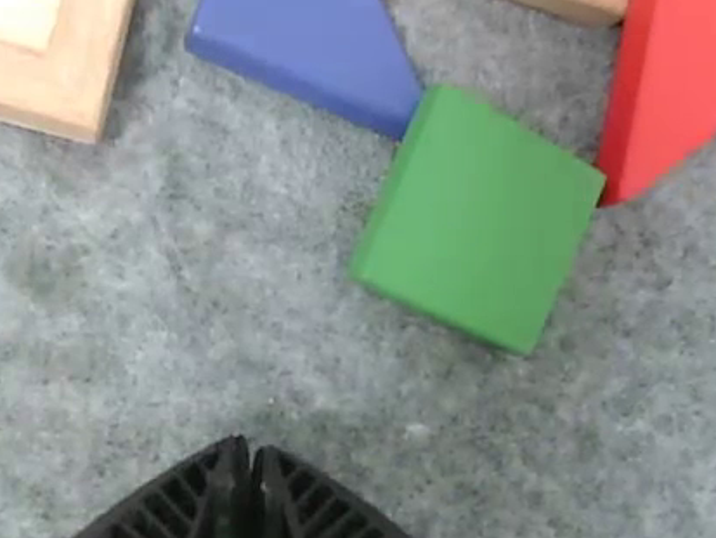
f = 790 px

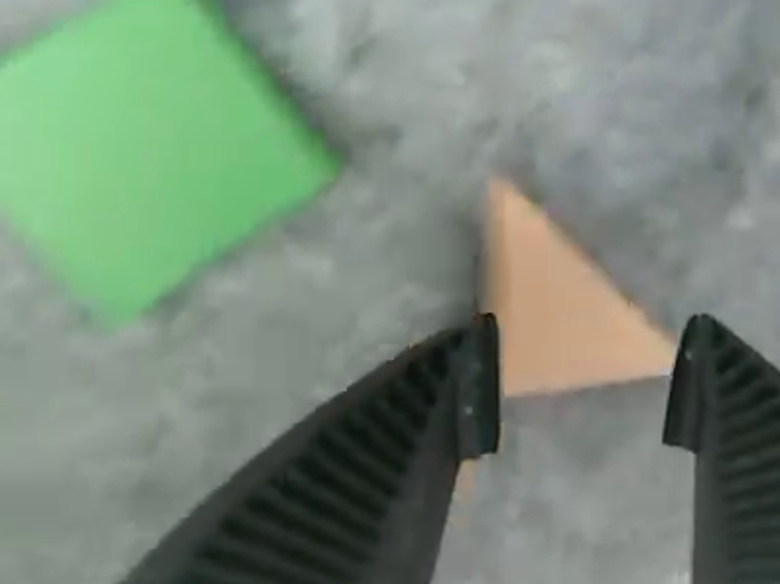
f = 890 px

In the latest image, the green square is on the left.
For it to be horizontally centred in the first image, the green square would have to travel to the left.
